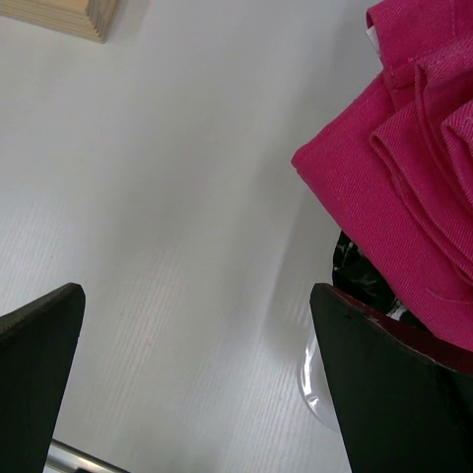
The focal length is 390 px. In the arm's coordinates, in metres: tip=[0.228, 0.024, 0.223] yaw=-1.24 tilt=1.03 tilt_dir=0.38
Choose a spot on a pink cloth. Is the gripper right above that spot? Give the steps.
Pink cloth: at (463, 211)
Spot straight below the gripper: (217, 297)
Error right in the picture ~ 0.131 m
Error up in the picture ~ 0.042 m
Picture right, in the arm's axes = (cos(yaw), sin(yaw)) = (cos(-1.24), sin(-1.24)) = (0.325, -0.946)
Picture up, in the arm's axes = (-sin(yaw), cos(yaw)) = (0.946, 0.325)
Move = error right * picture right + error up * picture up = 0.131 * (0.325, -0.946) + 0.042 * (0.946, 0.325) = (0.082, -0.110) m
New position = tip + move = (0.228, 0.024) + (0.082, -0.110) = (0.310, -0.086) m
Distance to move = sqrt(0.082**2 + (-0.110)**2) = 0.137 m
Lined up (within 0.02 m)? 0.137 >= 0.02, so no
